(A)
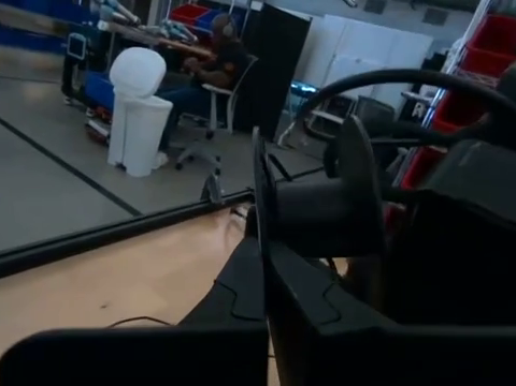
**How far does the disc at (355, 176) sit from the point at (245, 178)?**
10.3 ft

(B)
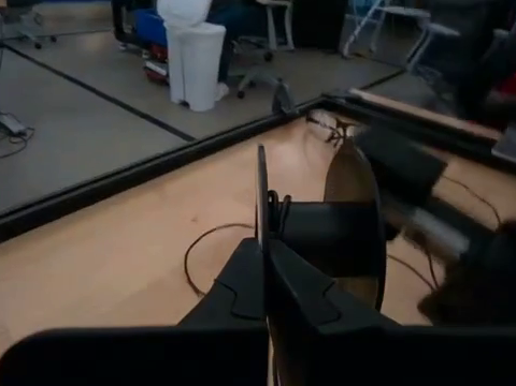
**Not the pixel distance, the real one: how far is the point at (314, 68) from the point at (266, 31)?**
2.9 ft

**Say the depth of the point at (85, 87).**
9.2 ft

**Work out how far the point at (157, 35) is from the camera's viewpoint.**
9.6 ft

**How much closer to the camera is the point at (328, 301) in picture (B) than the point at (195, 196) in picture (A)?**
8.3 ft

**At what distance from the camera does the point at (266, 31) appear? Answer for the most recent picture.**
10.0 ft

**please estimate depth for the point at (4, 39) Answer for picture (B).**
11.5 ft

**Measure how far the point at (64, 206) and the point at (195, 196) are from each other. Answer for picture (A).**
3.1 ft

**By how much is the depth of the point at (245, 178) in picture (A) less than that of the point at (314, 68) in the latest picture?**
1.6 ft

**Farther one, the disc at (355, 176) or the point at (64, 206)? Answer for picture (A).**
the point at (64, 206)

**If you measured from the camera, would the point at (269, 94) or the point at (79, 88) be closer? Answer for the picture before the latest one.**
the point at (79, 88)

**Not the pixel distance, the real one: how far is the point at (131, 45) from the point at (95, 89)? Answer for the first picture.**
2.0 ft

